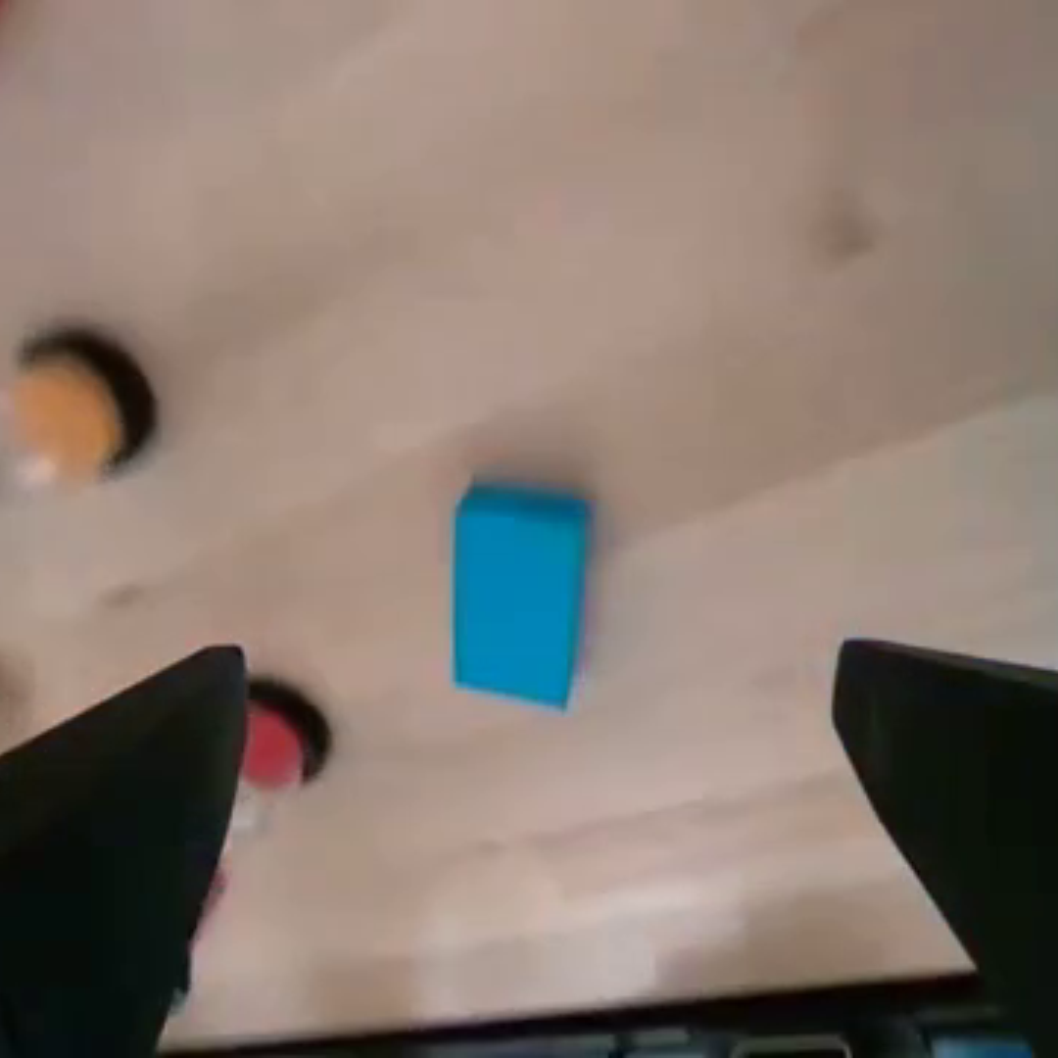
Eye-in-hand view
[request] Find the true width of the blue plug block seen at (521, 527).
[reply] 1.4 in.
